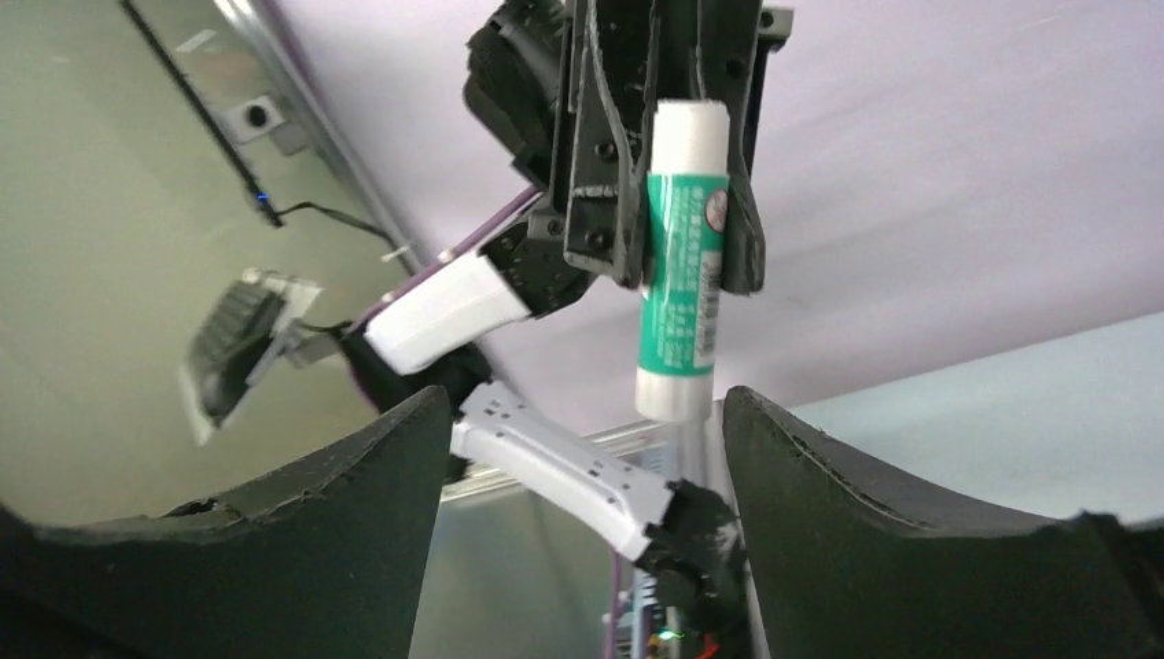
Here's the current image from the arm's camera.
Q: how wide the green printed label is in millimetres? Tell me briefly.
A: Roughly 16 mm.
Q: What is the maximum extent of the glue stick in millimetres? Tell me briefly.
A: About 74 mm.
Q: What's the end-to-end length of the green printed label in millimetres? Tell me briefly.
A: It's about 45 mm long.
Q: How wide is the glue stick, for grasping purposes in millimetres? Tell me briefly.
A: Around 15 mm, I'd say.
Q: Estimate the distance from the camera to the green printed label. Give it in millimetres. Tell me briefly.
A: I'd say 131 mm.
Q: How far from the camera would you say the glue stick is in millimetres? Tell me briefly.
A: About 132 mm from the camera.
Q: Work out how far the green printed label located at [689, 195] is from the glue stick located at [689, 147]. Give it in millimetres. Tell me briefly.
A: My estimate is 11 mm.
